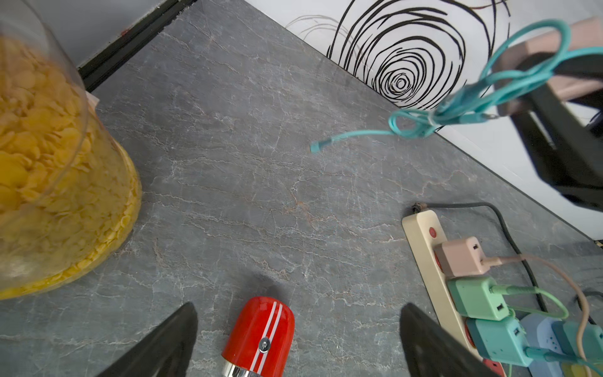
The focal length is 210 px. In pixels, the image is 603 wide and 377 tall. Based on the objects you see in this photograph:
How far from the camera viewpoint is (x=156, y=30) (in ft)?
0.95

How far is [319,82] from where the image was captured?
373 mm

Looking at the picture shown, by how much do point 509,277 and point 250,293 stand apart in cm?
47.3

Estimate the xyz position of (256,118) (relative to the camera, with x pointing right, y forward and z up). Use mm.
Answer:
(-60, 298, 96)

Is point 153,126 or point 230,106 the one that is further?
point 230,106

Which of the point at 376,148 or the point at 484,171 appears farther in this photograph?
the point at 484,171

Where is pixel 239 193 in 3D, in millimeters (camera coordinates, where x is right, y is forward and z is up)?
(-72, 253, -4)

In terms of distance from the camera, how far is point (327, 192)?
301mm

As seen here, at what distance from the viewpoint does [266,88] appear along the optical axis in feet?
1.06

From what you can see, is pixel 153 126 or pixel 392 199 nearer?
pixel 153 126

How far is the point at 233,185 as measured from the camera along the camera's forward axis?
0.832 ft

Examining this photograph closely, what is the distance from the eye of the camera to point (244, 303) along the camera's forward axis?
217 mm

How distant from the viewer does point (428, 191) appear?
38.5 centimetres

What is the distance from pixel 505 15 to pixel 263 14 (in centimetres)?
38.9

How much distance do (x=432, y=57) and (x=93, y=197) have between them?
1.703 ft

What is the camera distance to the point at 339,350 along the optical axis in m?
0.24

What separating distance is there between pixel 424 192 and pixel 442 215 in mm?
50

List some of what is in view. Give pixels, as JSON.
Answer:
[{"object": "teal cable", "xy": [456, 111]}]
